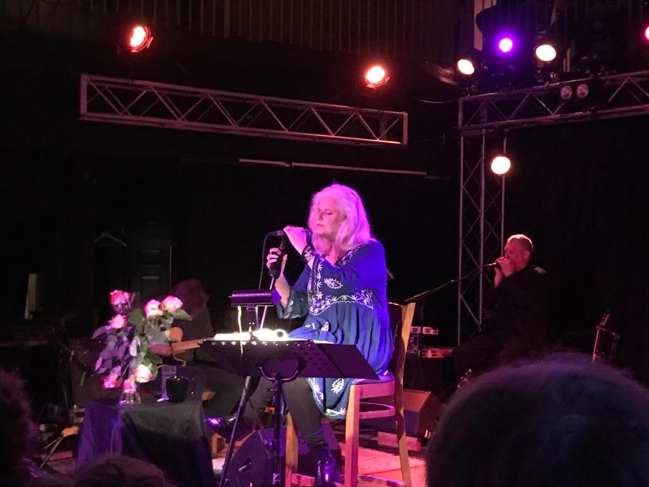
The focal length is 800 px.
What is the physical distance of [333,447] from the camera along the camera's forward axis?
3.98m

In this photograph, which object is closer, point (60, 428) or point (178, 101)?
point (60, 428)

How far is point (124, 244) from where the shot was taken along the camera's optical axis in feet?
22.1

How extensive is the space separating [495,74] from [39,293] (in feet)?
13.3

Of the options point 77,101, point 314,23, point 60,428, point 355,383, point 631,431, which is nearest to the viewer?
point 631,431

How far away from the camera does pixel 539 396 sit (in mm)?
627

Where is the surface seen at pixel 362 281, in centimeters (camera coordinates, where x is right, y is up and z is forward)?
(17, -17, 350)

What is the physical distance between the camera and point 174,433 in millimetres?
3469

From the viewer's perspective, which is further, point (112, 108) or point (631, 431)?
point (112, 108)

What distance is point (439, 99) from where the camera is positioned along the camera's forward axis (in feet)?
24.6

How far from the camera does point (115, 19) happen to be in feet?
20.1

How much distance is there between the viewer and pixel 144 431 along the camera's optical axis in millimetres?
3387

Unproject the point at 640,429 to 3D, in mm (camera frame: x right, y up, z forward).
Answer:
(230, -135, 582)

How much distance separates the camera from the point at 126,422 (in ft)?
11.0

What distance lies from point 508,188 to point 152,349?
427 cm

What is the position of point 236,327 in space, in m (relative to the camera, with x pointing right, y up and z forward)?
(-0.67, -0.64, 6.11)

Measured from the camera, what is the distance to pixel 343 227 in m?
3.66

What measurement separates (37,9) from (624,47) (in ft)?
14.2

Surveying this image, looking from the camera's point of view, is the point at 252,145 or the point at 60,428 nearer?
the point at 60,428

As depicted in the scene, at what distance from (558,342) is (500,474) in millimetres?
6427

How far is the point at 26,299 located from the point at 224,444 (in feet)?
7.29

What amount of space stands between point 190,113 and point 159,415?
3447 mm

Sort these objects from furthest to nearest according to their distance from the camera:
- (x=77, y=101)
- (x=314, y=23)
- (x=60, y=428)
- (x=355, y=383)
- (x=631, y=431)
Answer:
(x=314, y=23), (x=77, y=101), (x=60, y=428), (x=355, y=383), (x=631, y=431)
